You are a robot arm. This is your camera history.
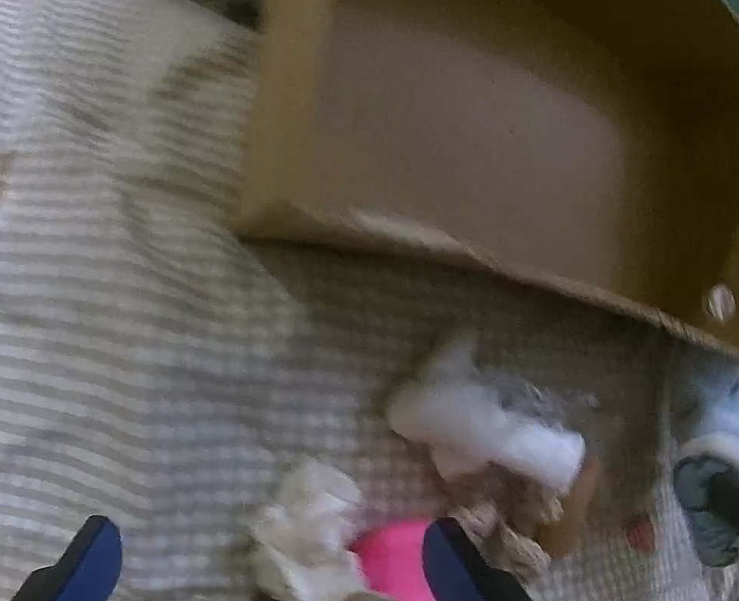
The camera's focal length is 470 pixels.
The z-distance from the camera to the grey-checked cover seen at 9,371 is 12.3 centimetres.
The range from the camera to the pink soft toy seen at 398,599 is 12.4 centimetres.
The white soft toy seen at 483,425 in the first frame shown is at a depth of 14.2 centimetres.
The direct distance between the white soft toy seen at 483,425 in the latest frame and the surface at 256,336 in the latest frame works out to 7.8 centimetres.
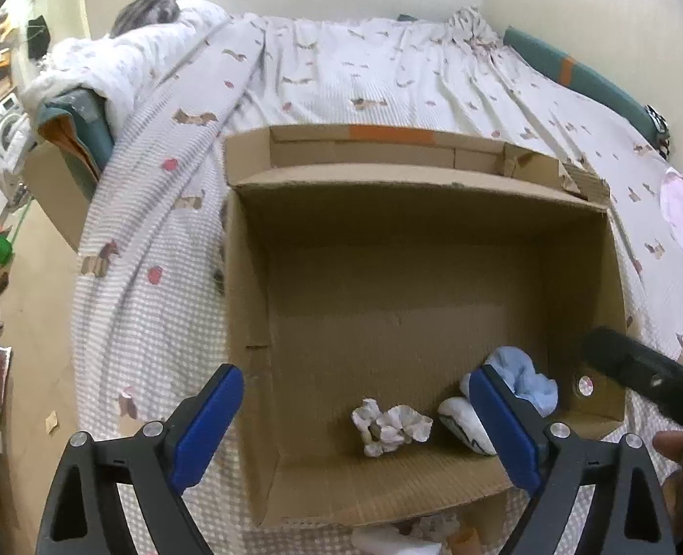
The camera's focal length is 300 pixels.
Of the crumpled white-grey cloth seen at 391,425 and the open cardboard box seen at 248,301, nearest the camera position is the open cardboard box.
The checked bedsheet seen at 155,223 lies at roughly 32.5 centimetres from the camera.
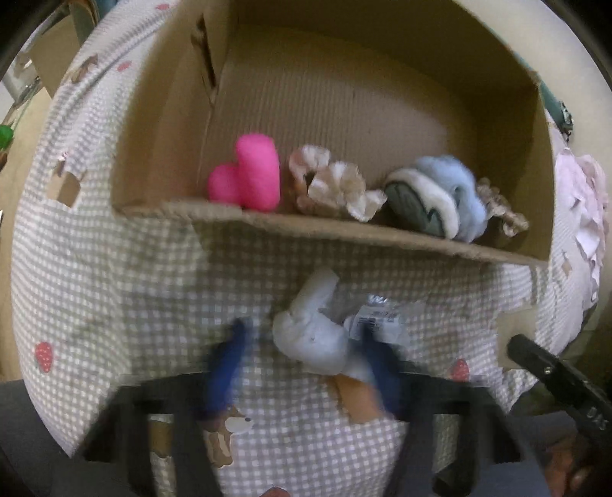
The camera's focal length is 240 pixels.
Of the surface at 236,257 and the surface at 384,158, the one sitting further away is the surface at 384,158.
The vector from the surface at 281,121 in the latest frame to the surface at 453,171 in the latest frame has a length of 12.5 centimetres.
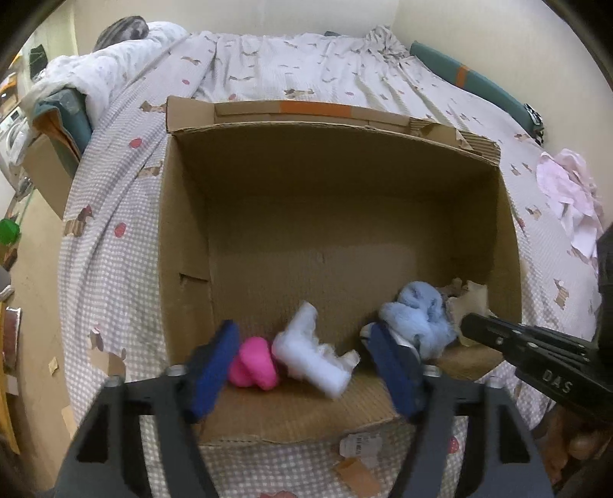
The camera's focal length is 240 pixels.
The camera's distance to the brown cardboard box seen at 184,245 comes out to 13.9 centimetres.
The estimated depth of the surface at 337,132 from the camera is 13.4 centimetres.
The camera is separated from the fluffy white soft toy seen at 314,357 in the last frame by 16.4 centimetres.
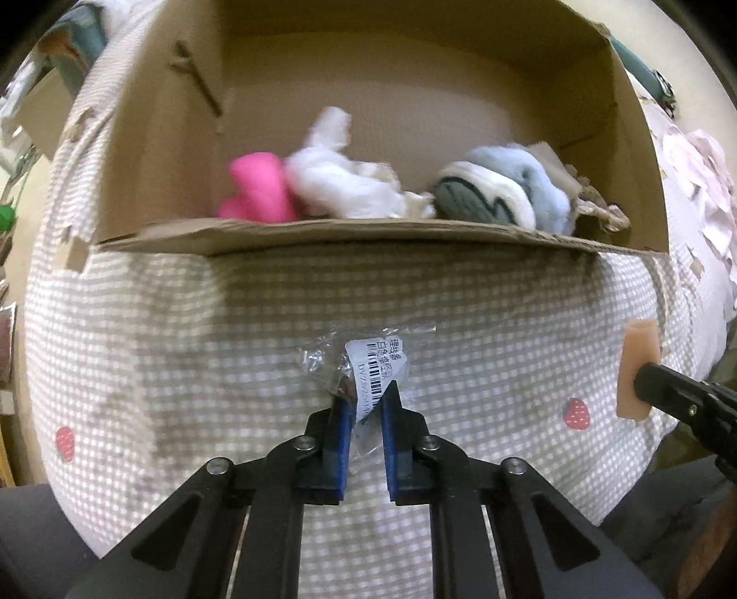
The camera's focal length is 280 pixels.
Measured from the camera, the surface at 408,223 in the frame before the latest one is 24.7 centimetres away.
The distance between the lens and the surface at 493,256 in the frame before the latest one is 18.8 centimetres.
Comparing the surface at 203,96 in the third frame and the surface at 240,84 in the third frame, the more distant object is the surface at 240,84 in the third frame.
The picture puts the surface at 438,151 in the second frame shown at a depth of 32.0 centimetres.
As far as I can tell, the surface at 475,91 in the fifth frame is 15.9 centimetres from the camera.
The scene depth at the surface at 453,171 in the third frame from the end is 12.9 centimetres.
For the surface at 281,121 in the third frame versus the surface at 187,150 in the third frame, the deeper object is the surface at 281,121 in the third frame.
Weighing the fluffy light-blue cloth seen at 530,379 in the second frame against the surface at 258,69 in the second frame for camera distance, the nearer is the fluffy light-blue cloth seen at 530,379 in the second frame.
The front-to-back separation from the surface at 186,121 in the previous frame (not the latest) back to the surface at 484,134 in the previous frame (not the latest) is 42.1 centimetres.
